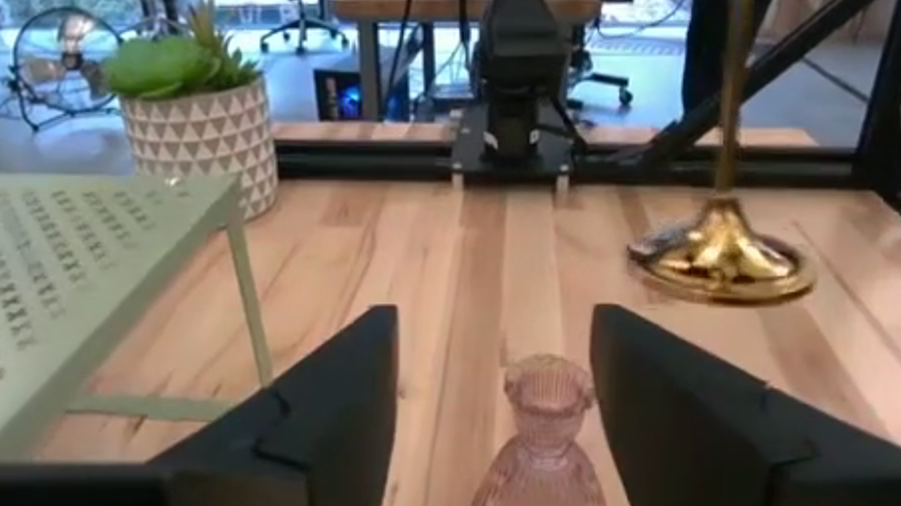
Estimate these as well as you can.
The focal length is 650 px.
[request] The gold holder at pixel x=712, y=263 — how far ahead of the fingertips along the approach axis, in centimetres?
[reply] 36.2 centimetres forward.
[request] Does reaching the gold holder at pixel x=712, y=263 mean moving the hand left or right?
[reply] Right, that's it.
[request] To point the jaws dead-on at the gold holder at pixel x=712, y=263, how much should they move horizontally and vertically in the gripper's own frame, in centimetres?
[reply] The gripper should go 19.9 centimetres right and 14.1 centimetres down.
